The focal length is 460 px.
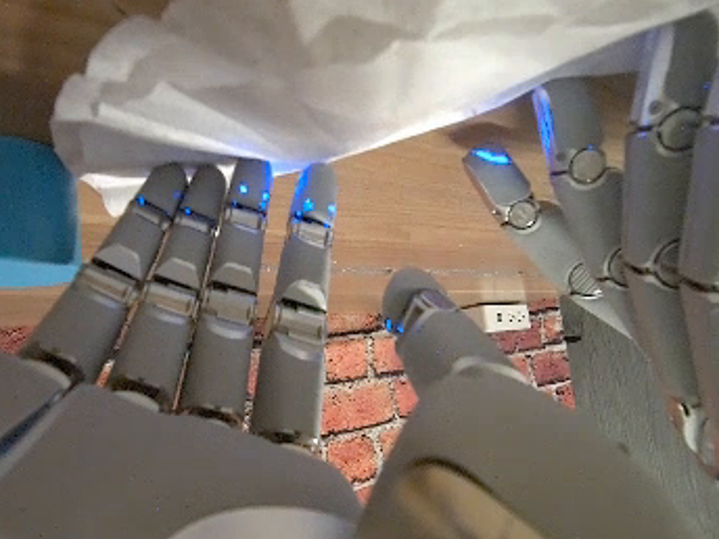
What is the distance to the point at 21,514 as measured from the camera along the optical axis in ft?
0.153

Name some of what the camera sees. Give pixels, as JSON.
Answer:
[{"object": "white ruffled coffee filter", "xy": [387, 40]}, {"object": "blue bottle cap", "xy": [11, 207]}]

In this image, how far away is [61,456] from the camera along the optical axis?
5.4 centimetres

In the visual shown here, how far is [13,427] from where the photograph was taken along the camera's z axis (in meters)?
0.055

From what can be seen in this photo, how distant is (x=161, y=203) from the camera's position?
0.128 meters

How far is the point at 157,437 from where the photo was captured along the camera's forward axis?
61 mm
